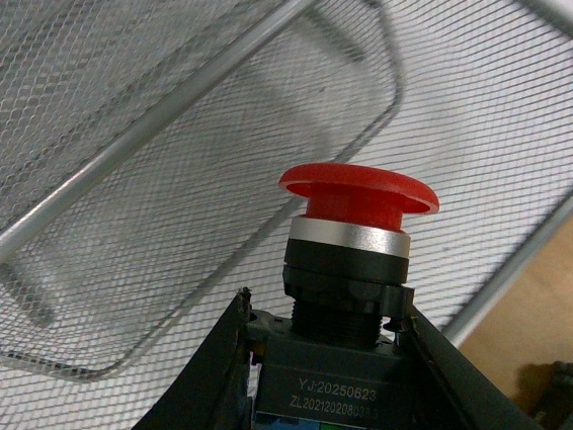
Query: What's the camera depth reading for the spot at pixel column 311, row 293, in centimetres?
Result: 8.7 centimeters
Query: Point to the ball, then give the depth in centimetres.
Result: This photo doesn't show any ball.
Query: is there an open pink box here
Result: No
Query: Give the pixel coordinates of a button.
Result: column 348, row 257
